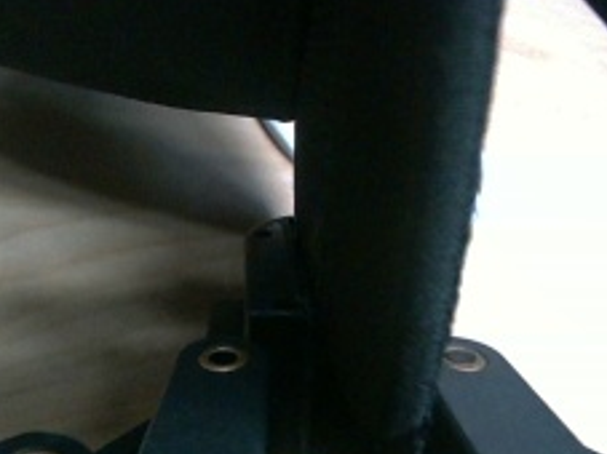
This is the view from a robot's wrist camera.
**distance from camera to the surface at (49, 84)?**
19.4 cm

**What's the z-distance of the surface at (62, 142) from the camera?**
18.2 cm

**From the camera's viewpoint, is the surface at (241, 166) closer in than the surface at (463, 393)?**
no

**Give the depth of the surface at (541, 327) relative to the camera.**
25.6 cm

